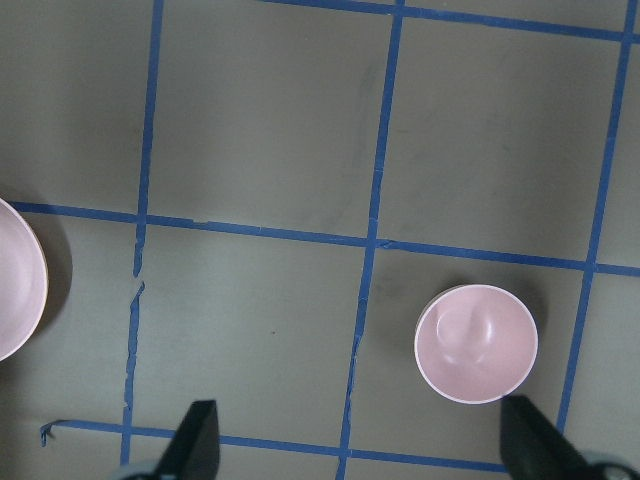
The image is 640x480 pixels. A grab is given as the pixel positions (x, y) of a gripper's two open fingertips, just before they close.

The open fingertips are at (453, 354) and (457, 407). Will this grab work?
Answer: Yes

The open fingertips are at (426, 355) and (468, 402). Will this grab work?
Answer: No

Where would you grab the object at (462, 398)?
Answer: [[474, 336], [542, 344]]

